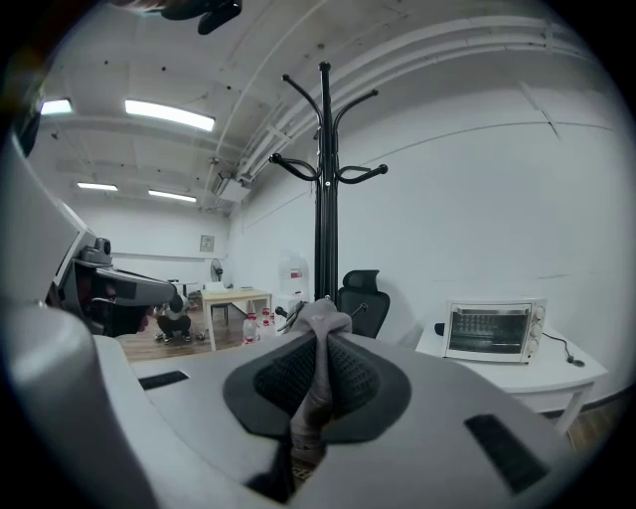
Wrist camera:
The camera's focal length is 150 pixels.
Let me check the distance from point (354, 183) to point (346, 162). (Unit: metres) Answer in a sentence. The distance from point (354, 183) to point (346, 162) is 1.48 metres.
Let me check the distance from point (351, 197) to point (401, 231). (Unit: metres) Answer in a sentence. The distance from point (351, 197) to point (401, 231) is 0.62 metres.
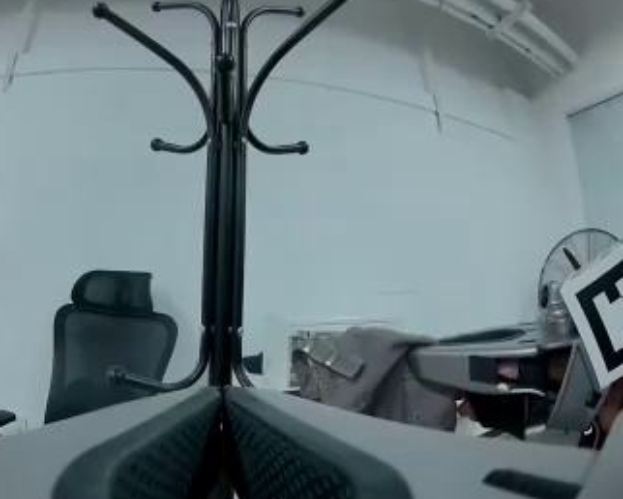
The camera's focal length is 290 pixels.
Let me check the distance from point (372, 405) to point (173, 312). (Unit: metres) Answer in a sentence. The distance from point (372, 405) to point (173, 312) is 1.17 metres.
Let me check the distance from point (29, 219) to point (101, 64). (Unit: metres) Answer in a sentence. The distance from point (29, 219) to point (101, 64) is 0.89 metres.
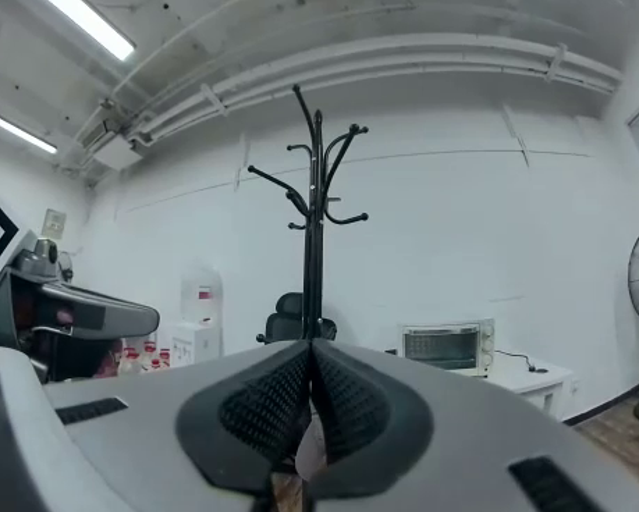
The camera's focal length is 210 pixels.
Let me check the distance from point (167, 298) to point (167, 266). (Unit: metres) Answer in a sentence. The distance from point (167, 298) to point (167, 266) is 0.35 metres.
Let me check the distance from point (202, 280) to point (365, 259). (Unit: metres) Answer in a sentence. The distance from point (202, 280) to point (365, 259) is 1.31 metres.
